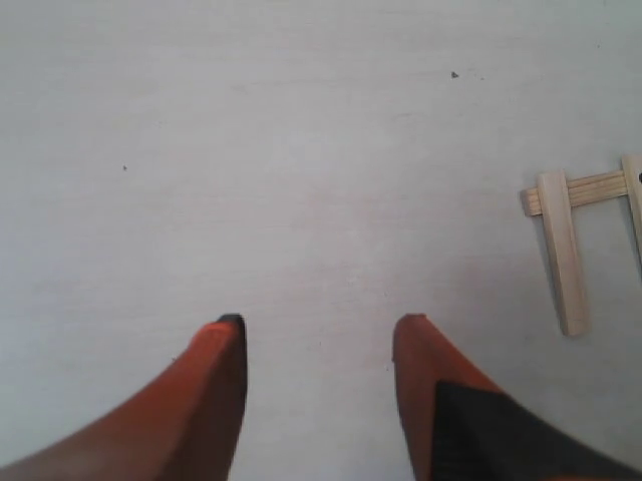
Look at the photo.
Project the fingertip-to-plain stick @ (563, 252) vector onto the approach axis: how long is it? Around 20.0 centimetres forward.
Does the end effector have to travel left to line up with the plain stick @ (563, 252)? True or false? False.
